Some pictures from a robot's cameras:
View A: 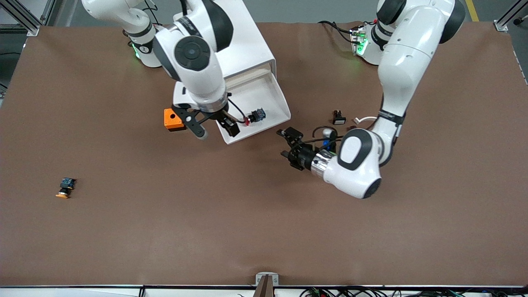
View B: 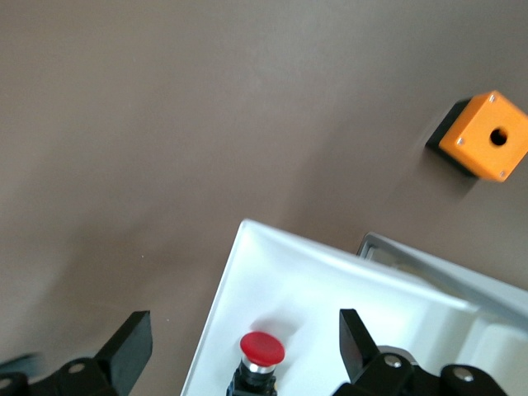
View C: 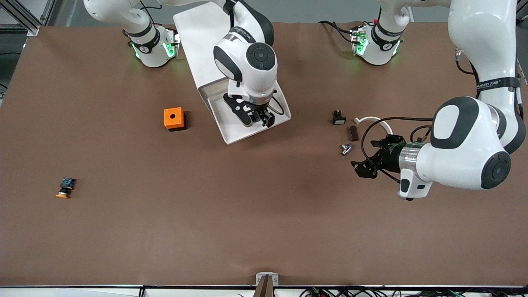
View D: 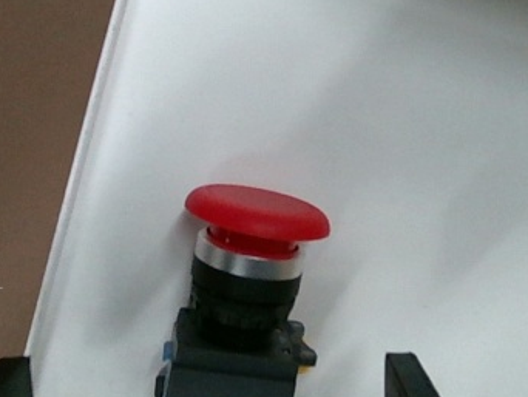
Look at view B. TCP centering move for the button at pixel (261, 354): right by 0.01 metres; down by 0.08 metres
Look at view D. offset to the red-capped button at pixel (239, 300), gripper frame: right by 0.01 metres; up by 0.02 metres; back by 0.01 metres
